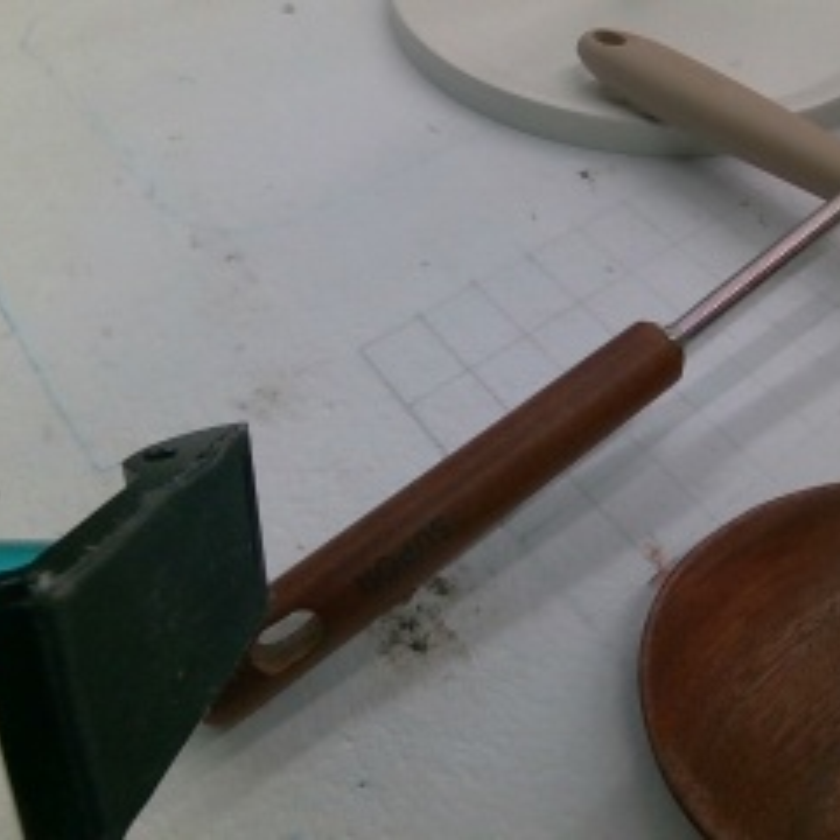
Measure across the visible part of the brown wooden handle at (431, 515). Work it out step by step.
Physical size ~ 1.7 cm
Edge pixels: (410, 486), (457, 551)
Apparent size = sqrt((457 - 410)**2 + (551 - 486)**2) = 80 px
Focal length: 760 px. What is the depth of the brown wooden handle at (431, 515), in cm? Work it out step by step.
Distance from the camera = focal length * physical size / apparent size = 760 * 1.7 / 80 = 16.1 cm
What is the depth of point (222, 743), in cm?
15.1
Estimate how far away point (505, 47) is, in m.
0.274
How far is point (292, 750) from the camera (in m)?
0.151
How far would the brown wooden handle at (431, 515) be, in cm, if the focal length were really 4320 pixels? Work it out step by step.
Distance from the camera = focal length * physical size / apparent size = 4320 * 1.7 / 80 = 91.8 cm
